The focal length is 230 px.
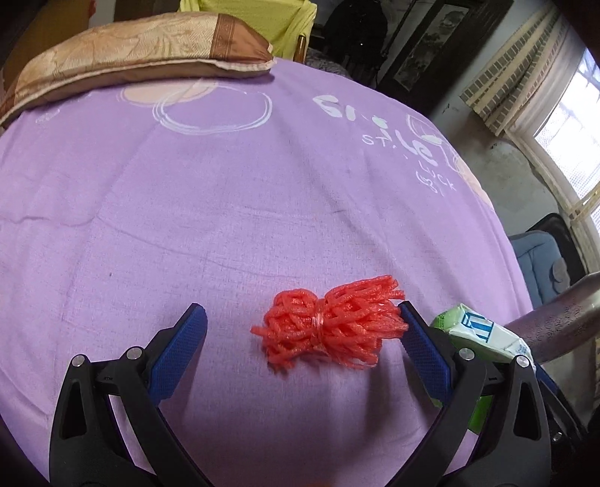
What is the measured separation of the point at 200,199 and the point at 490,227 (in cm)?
40.1

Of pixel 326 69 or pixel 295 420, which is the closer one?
pixel 295 420

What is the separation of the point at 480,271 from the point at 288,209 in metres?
0.242

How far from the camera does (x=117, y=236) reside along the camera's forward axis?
0.373 ft

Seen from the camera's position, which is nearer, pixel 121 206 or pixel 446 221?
pixel 121 206

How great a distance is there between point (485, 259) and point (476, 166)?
114.6cm

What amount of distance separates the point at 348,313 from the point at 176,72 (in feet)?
1.188

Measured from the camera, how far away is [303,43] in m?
0.686

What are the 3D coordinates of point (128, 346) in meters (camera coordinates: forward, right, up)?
(0.086, -0.090, -0.056)

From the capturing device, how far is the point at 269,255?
14.3cm

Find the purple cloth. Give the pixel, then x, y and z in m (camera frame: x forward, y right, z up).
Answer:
(232,194), at (0.160, -0.049, 0.033)

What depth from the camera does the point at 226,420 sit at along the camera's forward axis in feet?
0.276

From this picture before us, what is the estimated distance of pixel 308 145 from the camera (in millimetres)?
222

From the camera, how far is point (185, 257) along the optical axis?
124mm

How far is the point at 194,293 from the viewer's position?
4.56 inches

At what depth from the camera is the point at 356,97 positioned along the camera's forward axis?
0.363 metres

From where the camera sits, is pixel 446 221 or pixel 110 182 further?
pixel 446 221

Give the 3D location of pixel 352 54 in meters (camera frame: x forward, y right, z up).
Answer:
(1.586, 0.478, 1.726)
